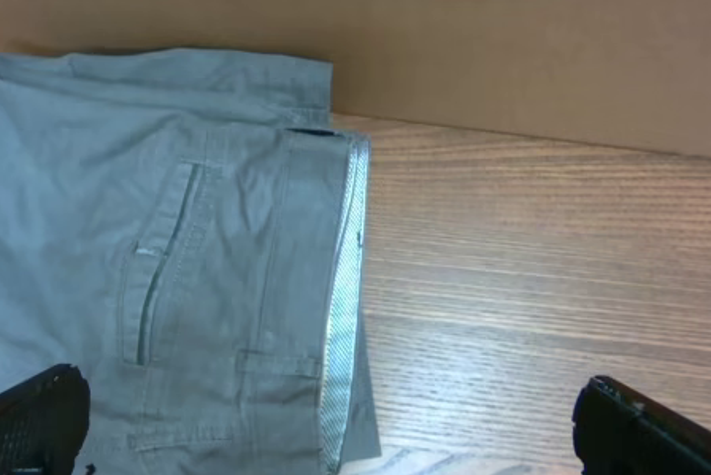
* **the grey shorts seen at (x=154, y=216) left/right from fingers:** Left 11.4 centimeters
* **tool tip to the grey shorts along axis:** 22.0 centimeters
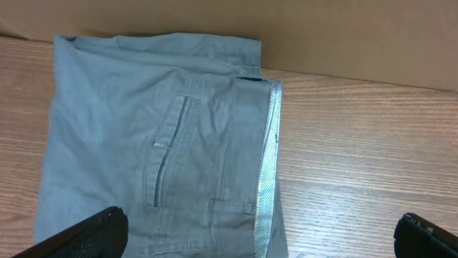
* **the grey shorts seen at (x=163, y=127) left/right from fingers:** Left 11.4 centimeters
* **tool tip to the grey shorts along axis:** 21.9 centimeters
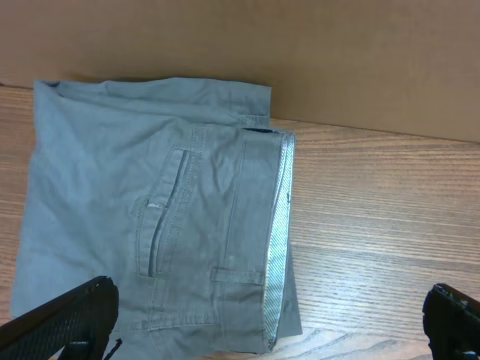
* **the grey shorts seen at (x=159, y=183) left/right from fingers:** Left 11.4 centimeters
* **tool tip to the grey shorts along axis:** 22.0 centimeters
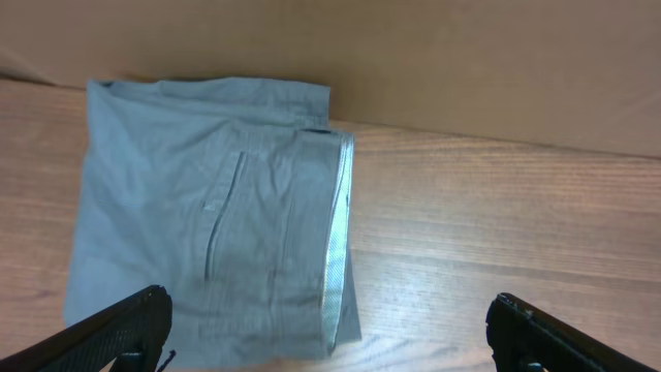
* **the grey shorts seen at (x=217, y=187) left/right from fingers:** Left 11.2 centimeters
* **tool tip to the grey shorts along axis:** 22.3 centimeters
